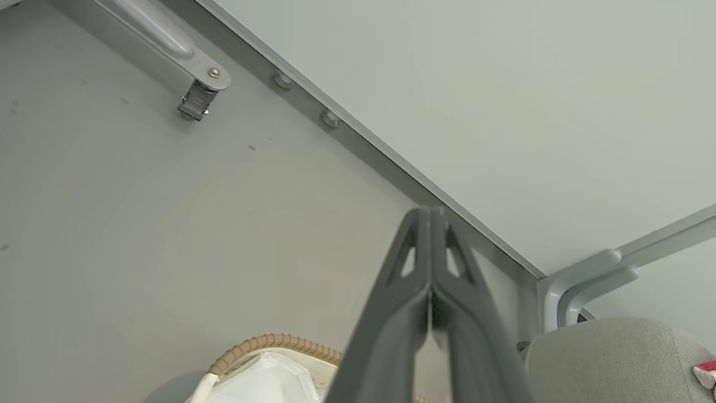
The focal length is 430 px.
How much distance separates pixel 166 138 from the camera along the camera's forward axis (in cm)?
63.0

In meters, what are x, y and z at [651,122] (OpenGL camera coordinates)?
(0.459, 0.127, -0.618)

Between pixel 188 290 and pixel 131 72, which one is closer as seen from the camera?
pixel 188 290

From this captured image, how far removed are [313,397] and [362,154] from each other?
0.524 m

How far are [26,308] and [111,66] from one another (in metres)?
0.353

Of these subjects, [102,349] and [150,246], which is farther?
[150,246]

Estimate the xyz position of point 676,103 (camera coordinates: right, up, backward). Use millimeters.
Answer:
(481, 151, -588)

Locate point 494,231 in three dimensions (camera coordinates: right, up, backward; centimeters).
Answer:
(28.0, -6.1, -84.4)

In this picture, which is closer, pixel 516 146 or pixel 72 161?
pixel 72 161

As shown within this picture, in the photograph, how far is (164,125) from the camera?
0.639 meters

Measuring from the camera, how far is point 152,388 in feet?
1.503

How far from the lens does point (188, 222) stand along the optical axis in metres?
0.582

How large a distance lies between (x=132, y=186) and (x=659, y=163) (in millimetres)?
785

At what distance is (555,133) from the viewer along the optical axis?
2.211ft

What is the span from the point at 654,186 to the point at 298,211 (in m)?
0.610

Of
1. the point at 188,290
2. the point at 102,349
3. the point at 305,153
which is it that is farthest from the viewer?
the point at 305,153

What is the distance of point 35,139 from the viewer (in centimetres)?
52.8

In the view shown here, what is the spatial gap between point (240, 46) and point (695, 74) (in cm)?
74.3

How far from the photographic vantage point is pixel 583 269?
830 mm

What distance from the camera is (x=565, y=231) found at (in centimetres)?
79.5

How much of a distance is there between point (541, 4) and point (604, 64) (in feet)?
0.426

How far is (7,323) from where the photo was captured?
42.1 centimetres

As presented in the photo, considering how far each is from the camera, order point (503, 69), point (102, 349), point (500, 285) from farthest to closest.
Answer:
point (500, 285) > point (503, 69) > point (102, 349)
